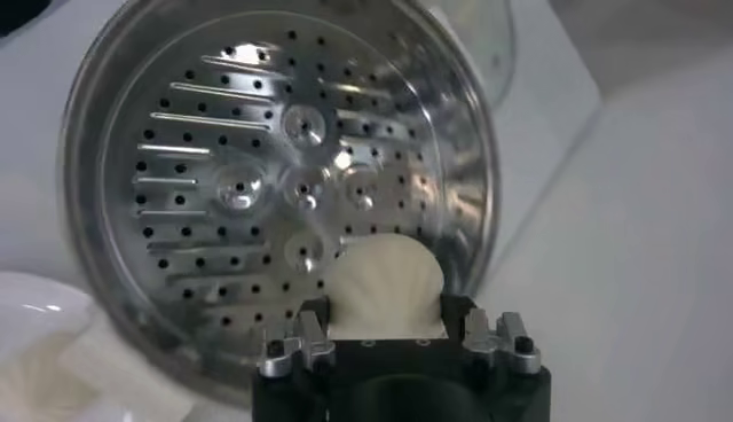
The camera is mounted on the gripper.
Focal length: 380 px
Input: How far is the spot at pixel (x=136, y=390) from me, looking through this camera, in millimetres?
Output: Somewhere near 219mm.
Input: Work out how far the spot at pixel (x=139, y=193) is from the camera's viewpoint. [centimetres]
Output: Approximately 26.0cm.
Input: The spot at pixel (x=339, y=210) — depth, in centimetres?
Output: Roughly 32.6cm from the viewpoint.
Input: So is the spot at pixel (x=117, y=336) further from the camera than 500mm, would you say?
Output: no
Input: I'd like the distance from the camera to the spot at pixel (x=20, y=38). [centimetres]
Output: Around 34.8cm.
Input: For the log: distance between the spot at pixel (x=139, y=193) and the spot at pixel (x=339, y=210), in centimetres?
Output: Somewhere around 15.0cm.
